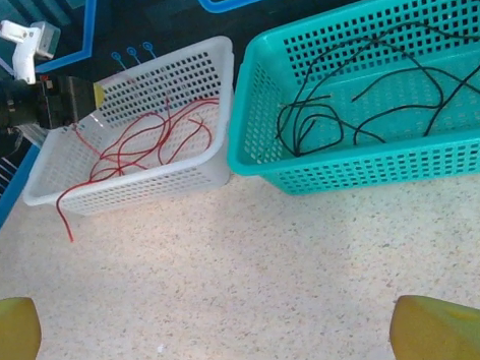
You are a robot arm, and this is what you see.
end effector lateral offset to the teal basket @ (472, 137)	22 centimetres to the right.
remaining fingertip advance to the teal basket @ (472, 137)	25 centimetres.
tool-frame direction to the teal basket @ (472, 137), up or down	Down.
